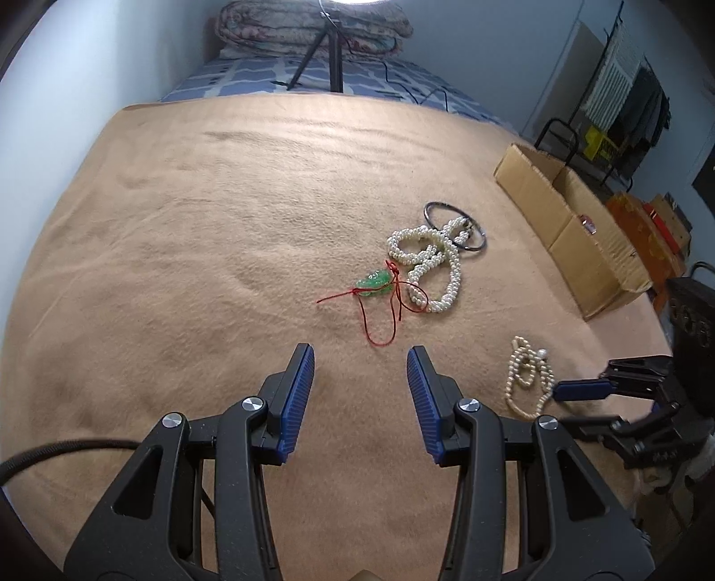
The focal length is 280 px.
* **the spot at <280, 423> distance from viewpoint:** 7.3 cm.
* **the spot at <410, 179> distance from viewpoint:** 29.4 cm.
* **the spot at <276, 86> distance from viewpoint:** 47.0 cm.
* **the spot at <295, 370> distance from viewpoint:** 10.2 cm.
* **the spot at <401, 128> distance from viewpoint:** 39.1 cm.
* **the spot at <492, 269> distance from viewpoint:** 23.5 cm.
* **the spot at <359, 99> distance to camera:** 43.4 cm.
